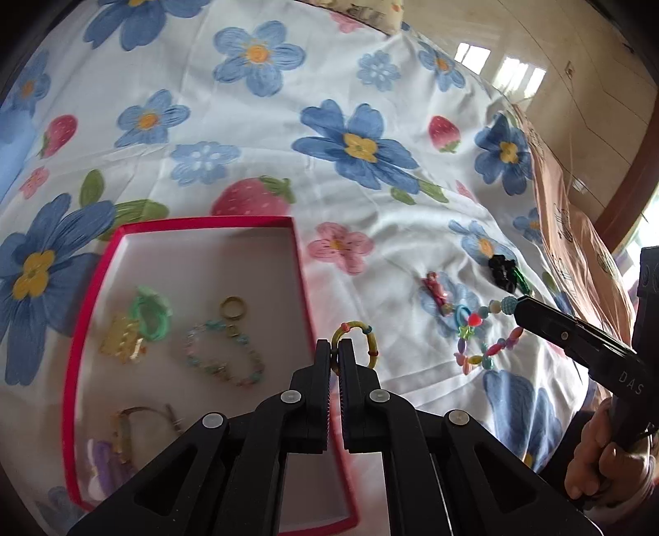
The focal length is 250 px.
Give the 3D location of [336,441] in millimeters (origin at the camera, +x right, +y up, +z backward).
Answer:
(1, -101, -139)

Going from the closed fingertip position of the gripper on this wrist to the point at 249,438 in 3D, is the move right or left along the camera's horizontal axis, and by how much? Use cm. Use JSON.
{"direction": "left", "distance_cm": 2.4}

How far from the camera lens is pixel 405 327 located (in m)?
0.25

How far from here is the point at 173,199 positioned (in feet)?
0.94

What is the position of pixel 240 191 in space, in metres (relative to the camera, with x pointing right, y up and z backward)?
(-0.129, 0.126, -0.320)

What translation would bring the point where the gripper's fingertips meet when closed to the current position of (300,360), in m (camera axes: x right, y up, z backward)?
(-0.027, -0.028, -0.066)

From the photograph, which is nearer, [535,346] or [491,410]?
[491,410]

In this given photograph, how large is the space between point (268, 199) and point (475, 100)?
69.1 cm

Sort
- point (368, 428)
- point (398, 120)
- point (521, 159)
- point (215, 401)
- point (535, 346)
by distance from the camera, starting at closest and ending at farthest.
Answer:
1. point (368, 428)
2. point (215, 401)
3. point (535, 346)
4. point (398, 120)
5. point (521, 159)

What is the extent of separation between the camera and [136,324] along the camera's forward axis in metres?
0.16

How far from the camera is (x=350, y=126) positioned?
0.48 m

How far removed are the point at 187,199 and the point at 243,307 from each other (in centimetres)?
19.9

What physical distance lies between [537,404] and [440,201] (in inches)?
16.53

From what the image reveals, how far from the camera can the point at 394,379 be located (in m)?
0.21

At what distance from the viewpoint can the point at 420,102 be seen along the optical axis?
49.1 cm

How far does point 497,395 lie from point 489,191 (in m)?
0.65

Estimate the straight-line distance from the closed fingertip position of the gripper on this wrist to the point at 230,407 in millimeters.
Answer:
99

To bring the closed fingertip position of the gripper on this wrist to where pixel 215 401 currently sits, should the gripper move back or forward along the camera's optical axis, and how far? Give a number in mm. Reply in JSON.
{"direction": "forward", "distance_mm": 28}

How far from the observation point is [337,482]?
0.14m

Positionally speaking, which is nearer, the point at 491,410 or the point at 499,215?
the point at 491,410

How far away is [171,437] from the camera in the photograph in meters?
0.13

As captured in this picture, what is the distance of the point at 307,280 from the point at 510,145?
793 mm

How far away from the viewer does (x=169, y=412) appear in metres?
0.14

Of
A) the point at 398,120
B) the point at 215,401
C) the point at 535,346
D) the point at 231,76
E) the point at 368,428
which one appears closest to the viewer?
the point at 368,428

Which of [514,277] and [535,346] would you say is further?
[514,277]

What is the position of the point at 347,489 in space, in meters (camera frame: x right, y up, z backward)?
(0.008, -0.127, -0.118)

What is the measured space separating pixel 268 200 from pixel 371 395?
11.61 inches
